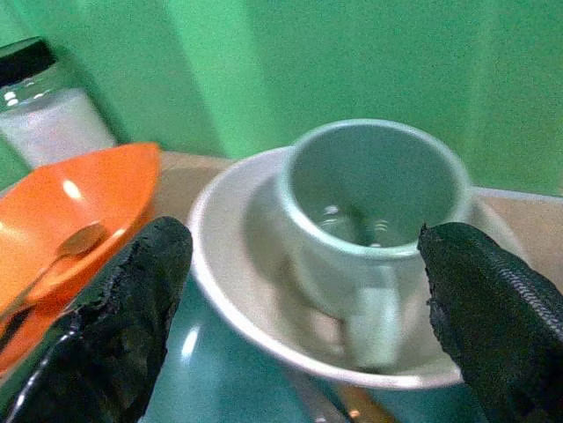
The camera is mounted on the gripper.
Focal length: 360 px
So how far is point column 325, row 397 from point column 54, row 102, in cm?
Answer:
About 40.5 centimetres
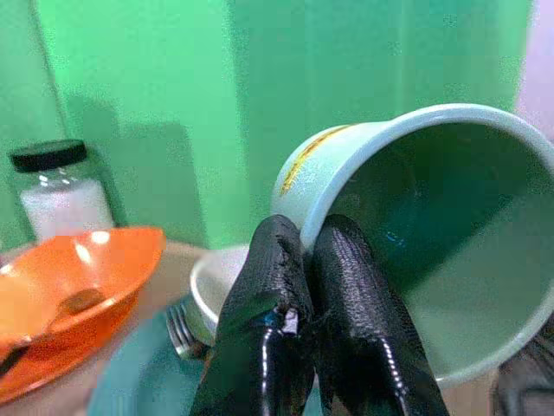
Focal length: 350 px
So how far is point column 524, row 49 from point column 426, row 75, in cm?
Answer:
About 6.1 centimetres
